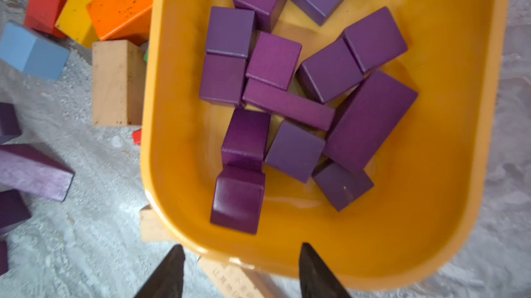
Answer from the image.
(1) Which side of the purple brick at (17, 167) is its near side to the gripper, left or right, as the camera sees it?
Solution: Right.
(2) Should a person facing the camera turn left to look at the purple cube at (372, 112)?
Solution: Yes.
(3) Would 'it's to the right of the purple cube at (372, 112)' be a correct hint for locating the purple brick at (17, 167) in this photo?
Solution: No.
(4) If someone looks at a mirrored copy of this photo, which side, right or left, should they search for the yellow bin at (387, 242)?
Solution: Left.
